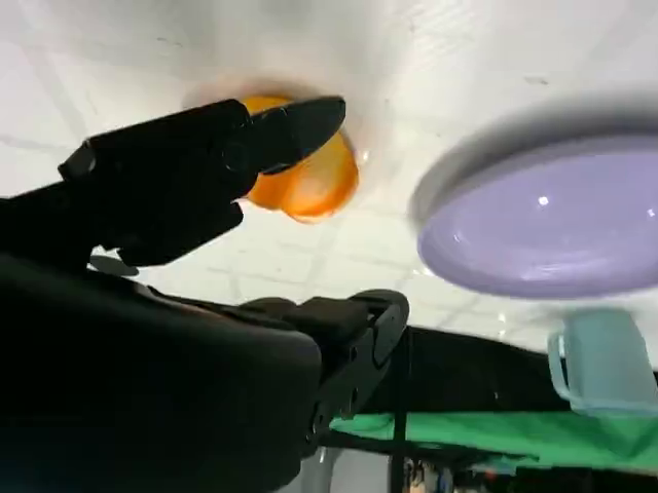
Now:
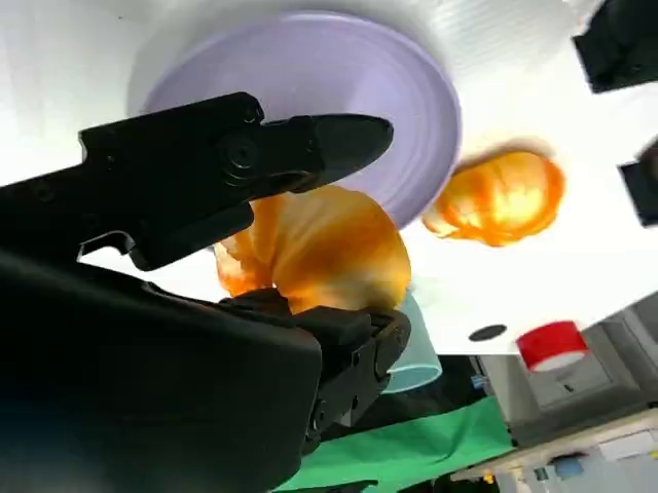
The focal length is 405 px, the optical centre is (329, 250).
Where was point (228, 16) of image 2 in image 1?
[535, 128]
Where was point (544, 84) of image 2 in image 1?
out of view
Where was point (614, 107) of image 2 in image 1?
out of view
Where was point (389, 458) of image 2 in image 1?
[557, 443]
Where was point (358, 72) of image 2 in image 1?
[657, 164]
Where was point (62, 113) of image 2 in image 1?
[367, 187]
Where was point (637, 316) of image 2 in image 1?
out of view
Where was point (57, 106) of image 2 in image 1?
[366, 183]
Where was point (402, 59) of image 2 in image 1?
out of view
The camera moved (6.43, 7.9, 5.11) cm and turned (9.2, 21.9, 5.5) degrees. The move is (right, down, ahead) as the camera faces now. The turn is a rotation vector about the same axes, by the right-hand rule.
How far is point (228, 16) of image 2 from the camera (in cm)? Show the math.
Match in image 1: (535, 128)
Lens distortion: small
With the camera's turn undone = (535, 128) rotated by (-9.2, -21.9, -5.5) degrees = (353, 196)
Shift in y = 196 - 16 = 180 px
Pixels from centre = 196 - 250 = -54 px
Depth = (focal length * move down - pixels from centre * move ahead) / shift = (405 * 7.9 - (-54) * 5.11) / 180 = (3199.5 - (-275.94)) / 180 = 3475.44 / 180 = 19.3 cm
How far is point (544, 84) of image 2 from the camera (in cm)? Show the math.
Match in image 1: out of view, so can't triangulate
Depth ≈ 25.5 cm
